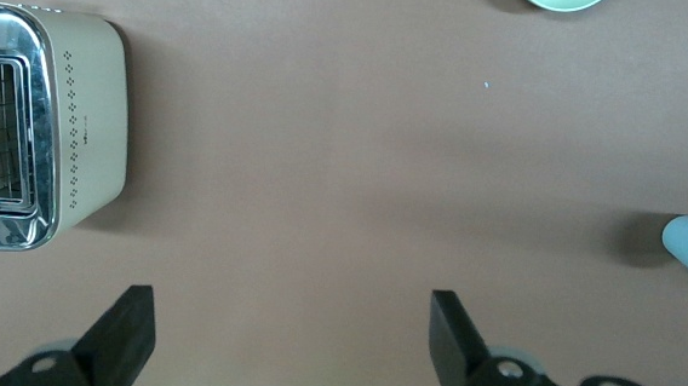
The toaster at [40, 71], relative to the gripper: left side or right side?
The toaster at [40, 71]? left.
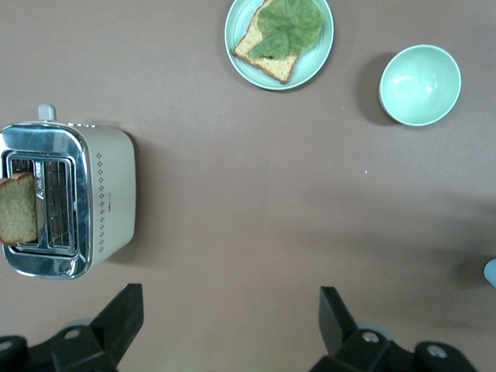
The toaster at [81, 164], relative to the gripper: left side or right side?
The toaster at [81, 164]? left.
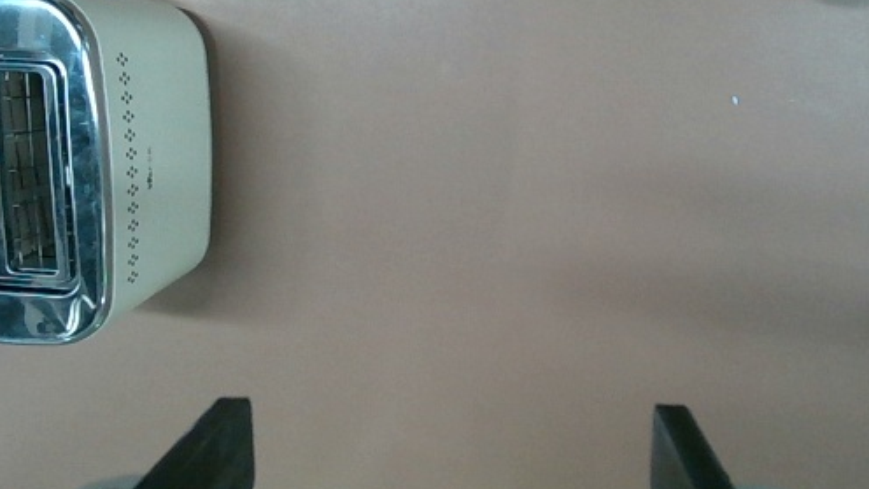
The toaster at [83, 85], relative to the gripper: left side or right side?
The toaster at [83, 85]? left.
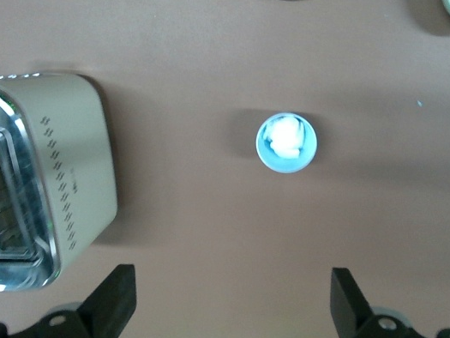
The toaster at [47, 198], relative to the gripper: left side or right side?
The toaster at [47, 198]? left.
